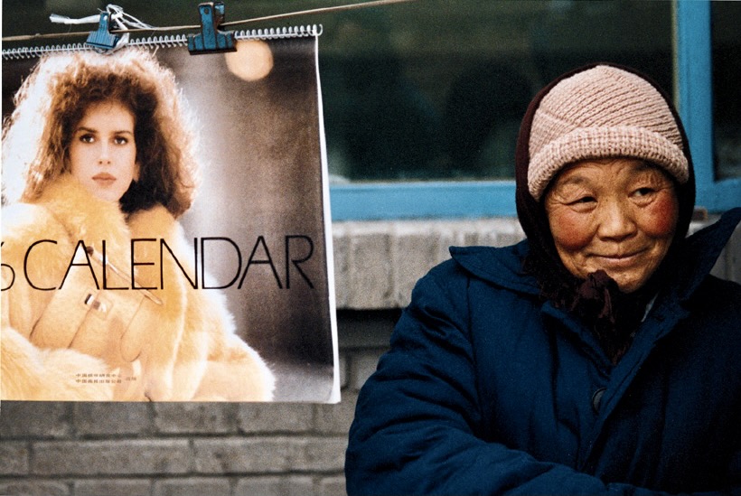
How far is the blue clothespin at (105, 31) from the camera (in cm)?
258.0
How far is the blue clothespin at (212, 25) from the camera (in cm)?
255.9
